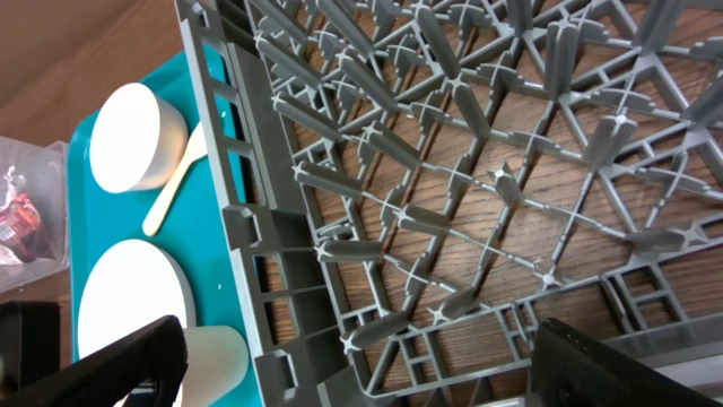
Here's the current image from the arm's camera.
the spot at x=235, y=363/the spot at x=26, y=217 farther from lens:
the spot at x=26, y=217
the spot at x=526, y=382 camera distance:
23 cm
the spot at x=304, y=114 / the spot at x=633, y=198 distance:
22 cm
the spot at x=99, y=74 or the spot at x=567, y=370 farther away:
the spot at x=99, y=74
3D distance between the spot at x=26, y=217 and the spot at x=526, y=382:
59 cm
